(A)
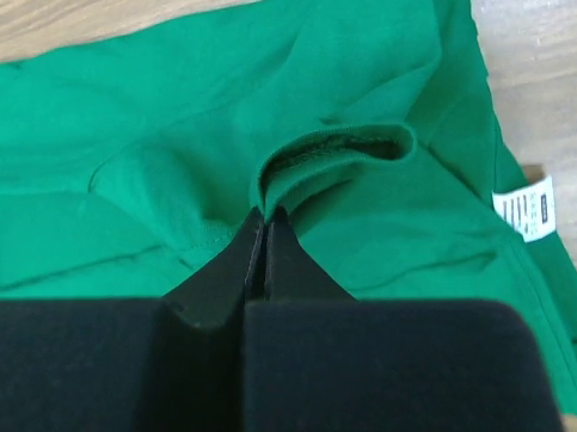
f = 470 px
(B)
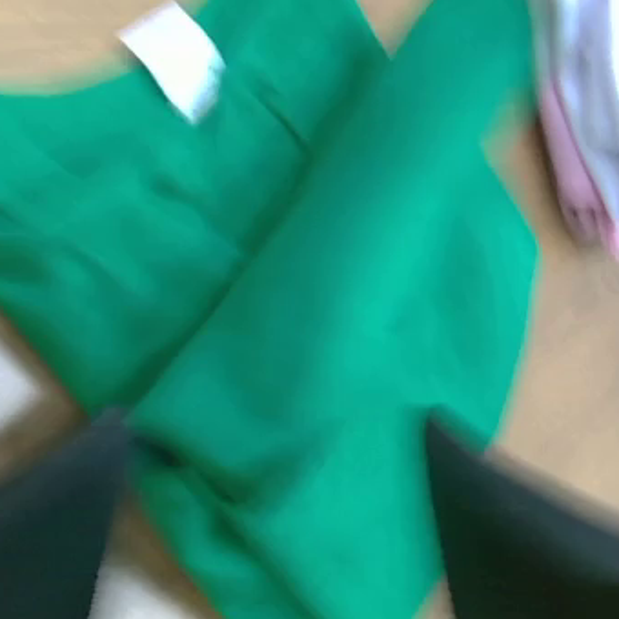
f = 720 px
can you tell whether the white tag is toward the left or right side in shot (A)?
right
